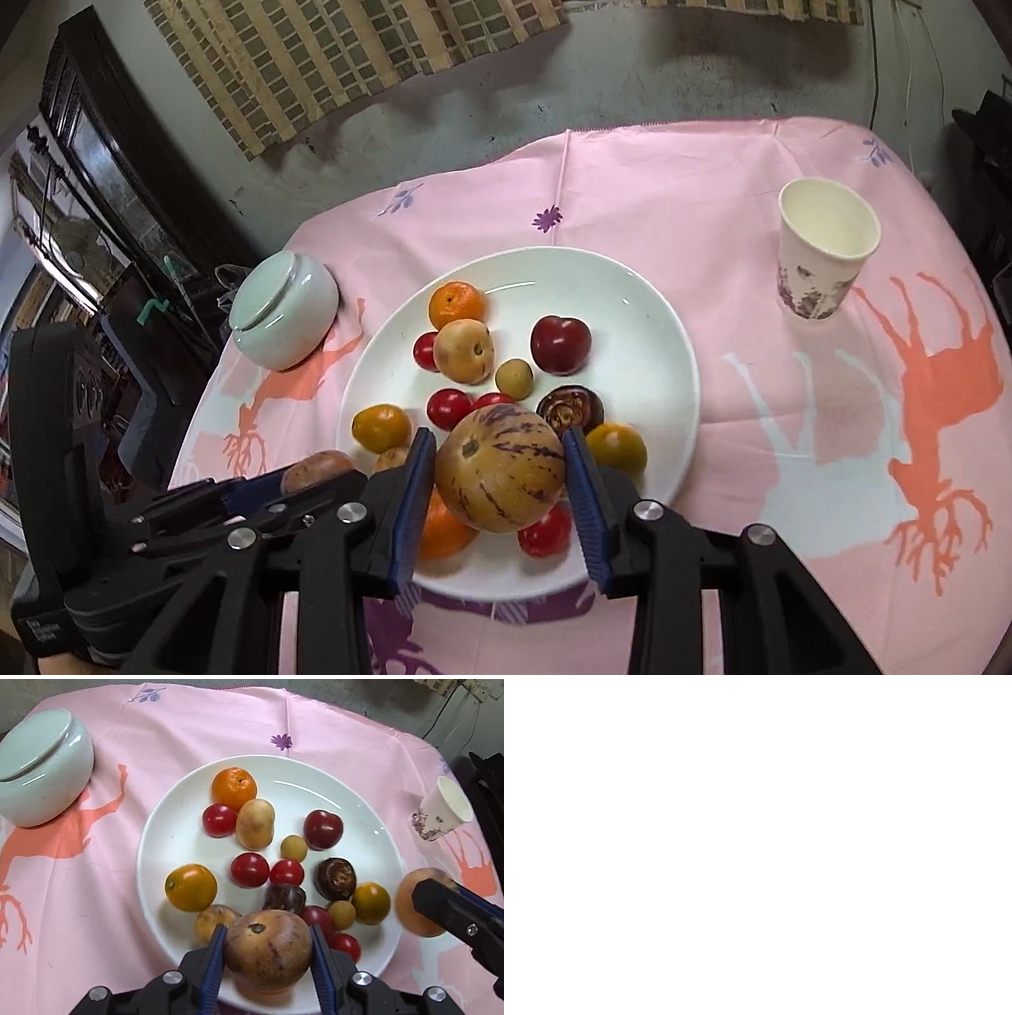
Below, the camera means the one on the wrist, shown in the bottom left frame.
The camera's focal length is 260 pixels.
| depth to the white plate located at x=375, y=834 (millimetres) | 271 |
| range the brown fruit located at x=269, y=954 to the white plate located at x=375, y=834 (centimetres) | 22.5 |
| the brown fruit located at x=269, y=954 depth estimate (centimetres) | 9.7 |
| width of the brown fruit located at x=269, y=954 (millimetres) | 37 |
